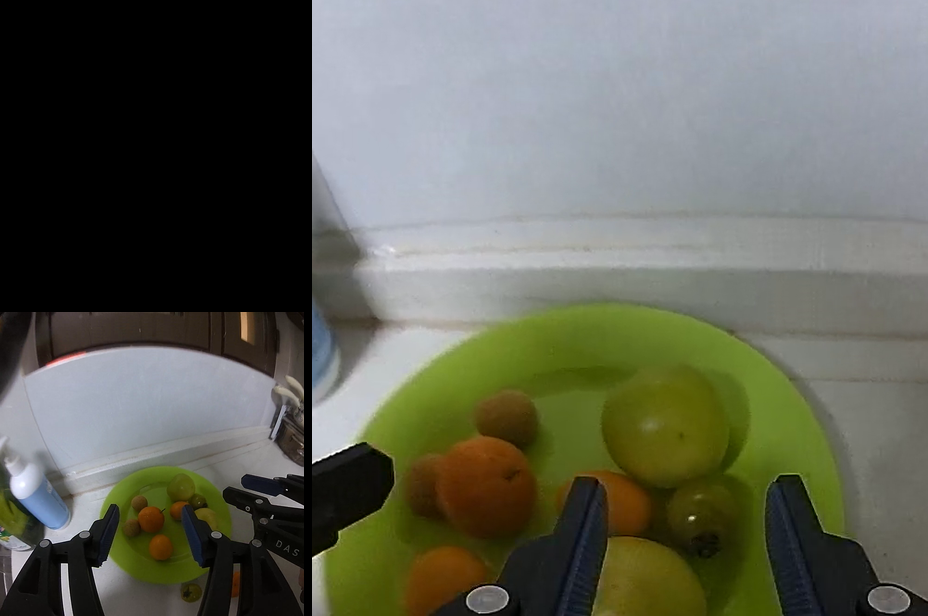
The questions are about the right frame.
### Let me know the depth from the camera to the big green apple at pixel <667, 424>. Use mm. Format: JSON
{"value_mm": 204}

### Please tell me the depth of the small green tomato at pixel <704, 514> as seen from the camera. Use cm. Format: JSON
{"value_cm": 19.5}

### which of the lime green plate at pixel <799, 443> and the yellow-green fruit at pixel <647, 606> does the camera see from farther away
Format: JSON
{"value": "lime green plate"}

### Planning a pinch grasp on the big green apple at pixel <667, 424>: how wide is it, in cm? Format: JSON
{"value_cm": 4.8}

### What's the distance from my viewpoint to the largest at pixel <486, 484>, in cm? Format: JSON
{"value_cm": 20.1}

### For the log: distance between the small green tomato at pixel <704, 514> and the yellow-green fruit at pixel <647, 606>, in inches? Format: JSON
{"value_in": 1.9}

